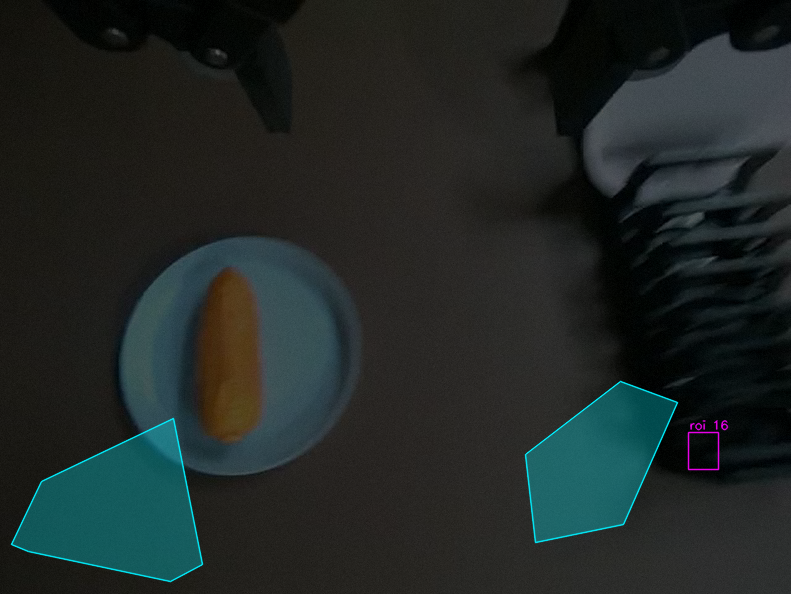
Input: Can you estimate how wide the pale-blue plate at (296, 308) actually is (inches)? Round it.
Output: 7 in
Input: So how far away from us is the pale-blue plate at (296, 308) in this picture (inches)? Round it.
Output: 16 in
